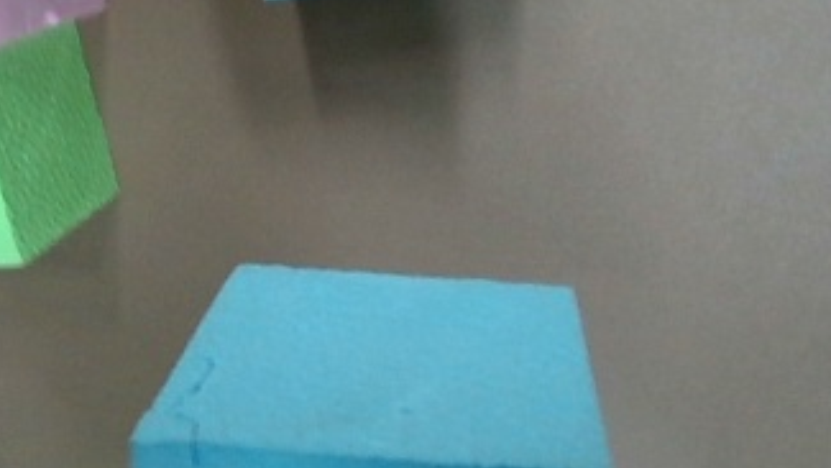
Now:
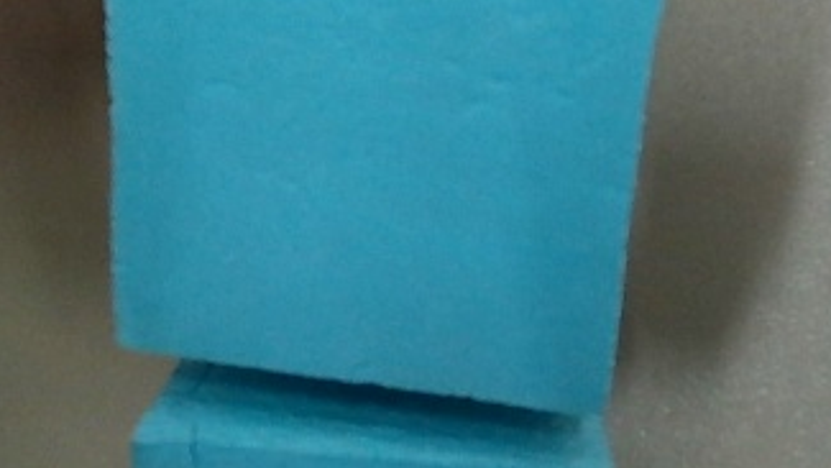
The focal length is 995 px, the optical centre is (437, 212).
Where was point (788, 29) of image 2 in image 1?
out of view
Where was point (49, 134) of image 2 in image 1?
out of view
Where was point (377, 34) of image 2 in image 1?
out of view
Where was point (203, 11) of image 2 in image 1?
out of view
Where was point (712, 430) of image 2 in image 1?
[623, 35]
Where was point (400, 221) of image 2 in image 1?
out of view
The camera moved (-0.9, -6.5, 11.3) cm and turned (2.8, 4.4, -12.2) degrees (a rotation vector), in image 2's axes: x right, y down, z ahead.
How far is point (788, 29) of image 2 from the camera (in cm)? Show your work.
Same point in image 1: out of view, so can't triangulate
Depth: about 15.3 cm
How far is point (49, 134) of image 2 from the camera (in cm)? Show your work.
Same point in image 1: out of view, so can't triangulate
Depth: about 17.9 cm
